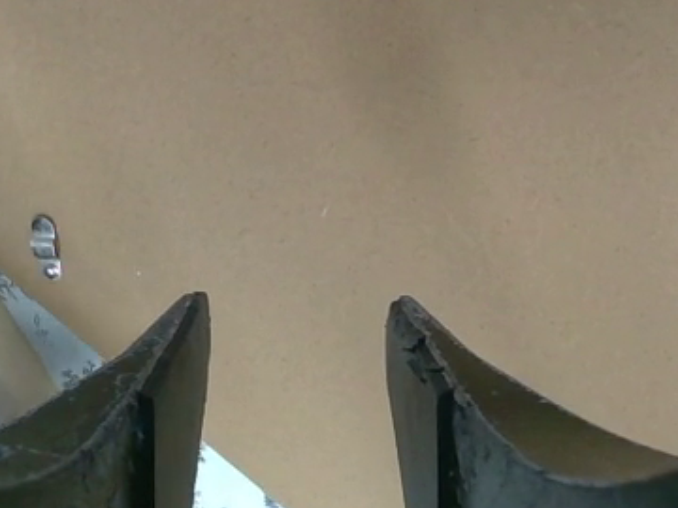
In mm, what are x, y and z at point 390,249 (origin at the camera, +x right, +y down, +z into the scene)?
(16, -2, 239)

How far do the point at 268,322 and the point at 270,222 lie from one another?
0.037 metres

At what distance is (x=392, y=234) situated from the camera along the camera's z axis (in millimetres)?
236

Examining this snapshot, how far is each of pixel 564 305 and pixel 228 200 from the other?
0.369 feet

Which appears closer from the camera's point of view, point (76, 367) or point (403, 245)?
point (403, 245)

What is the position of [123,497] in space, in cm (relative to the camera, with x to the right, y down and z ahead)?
(-2.4, 2.7, 8.1)

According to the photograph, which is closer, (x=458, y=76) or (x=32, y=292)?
(x=458, y=76)

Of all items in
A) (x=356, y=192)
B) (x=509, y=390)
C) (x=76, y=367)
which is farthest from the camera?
(x=76, y=367)

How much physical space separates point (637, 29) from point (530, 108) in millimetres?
34

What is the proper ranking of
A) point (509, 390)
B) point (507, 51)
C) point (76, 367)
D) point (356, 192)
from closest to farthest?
point (509, 390) → point (507, 51) → point (356, 192) → point (76, 367)

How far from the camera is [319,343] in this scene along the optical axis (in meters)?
0.257

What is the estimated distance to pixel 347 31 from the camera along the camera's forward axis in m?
0.208

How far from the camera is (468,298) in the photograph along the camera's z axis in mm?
244

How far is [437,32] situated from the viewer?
205 millimetres

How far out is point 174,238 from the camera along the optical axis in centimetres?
23.4

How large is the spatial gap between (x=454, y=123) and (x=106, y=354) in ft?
0.462

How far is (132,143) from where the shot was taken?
22.2 cm

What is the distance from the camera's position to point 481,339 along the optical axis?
0.823 ft

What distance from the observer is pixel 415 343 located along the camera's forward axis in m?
0.118

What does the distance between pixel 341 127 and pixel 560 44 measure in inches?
2.59

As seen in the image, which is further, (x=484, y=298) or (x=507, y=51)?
(x=484, y=298)

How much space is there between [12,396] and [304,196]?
13.4 cm

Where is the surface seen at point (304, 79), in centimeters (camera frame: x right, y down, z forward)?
(-1.0, -5.1, 21.6)
